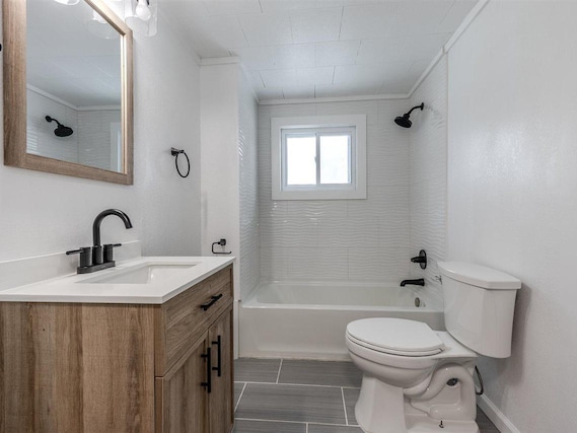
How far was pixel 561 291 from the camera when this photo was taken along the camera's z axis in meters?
1.14

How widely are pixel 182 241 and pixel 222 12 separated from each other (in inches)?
57.2

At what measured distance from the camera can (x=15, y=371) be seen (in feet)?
2.63

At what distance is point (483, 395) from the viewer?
1700mm

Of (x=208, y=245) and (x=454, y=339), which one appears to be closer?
(x=454, y=339)

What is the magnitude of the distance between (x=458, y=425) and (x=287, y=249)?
2.00 meters

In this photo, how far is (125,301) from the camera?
2.49 feet

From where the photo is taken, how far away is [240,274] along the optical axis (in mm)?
2372

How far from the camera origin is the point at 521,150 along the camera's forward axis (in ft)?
4.46

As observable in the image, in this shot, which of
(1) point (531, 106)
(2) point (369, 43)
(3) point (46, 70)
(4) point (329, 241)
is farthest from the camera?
(4) point (329, 241)

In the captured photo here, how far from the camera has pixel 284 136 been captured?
3266mm

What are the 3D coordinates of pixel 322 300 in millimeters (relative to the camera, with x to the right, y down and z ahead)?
(351, 856, 3035)

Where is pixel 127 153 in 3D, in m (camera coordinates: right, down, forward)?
(-0.77, -0.30, 1.44)

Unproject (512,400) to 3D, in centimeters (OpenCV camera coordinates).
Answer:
(109, 90, 145)

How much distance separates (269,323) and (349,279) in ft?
3.67

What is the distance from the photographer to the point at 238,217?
2.36 metres

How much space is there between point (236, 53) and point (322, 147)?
1.35m

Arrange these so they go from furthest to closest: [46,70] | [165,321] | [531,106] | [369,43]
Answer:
[369,43] → [531,106] → [46,70] → [165,321]

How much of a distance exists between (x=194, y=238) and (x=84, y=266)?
1127 millimetres

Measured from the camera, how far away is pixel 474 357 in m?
1.49

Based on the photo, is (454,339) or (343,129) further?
(343,129)

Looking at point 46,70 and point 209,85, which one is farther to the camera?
point 209,85

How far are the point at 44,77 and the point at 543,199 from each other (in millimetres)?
1937
